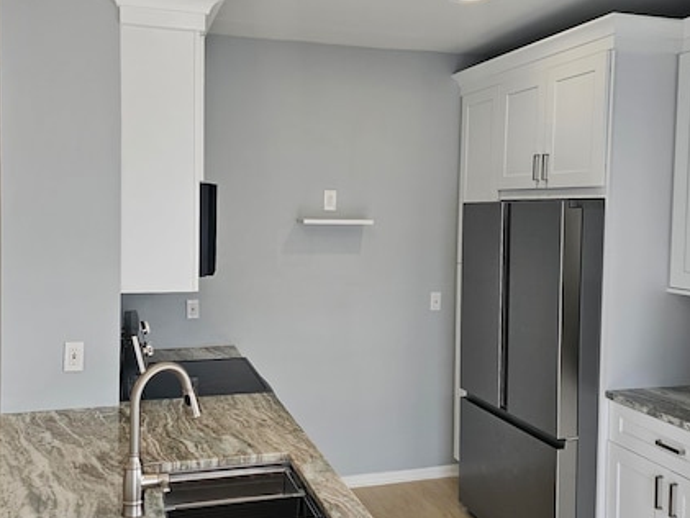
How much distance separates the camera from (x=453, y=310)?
4.29 meters

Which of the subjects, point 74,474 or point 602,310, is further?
point 602,310

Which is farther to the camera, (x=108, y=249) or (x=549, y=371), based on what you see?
(x=549, y=371)

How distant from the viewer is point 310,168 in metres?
3.99

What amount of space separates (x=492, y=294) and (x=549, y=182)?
594mm

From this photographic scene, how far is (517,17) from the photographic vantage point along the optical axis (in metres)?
3.38

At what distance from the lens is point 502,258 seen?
11.2 feet

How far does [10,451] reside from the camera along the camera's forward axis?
6.94 ft

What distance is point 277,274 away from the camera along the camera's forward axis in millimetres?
3948

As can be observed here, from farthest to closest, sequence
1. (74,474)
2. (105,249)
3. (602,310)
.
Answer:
(602,310), (105,249), (74,474)

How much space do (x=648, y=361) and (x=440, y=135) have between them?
1.75 meters

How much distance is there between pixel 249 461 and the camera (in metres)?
2.11

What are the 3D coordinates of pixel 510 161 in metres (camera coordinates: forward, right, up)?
(3.65, 0.83, 0.49)

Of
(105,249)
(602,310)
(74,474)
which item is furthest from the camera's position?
(602,310)

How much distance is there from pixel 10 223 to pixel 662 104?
8.37ft

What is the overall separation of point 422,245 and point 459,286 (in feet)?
1.04

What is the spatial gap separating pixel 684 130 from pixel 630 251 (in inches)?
21.0

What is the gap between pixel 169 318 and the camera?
378 cm

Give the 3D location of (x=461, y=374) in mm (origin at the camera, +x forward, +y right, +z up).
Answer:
(3836, 610, -604)

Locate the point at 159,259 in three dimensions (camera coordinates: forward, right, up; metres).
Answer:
(2.64, -0.68, 0.00)

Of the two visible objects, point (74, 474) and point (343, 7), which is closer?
point (74, 474)

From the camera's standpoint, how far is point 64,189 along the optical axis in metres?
2.48

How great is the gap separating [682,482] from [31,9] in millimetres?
2838
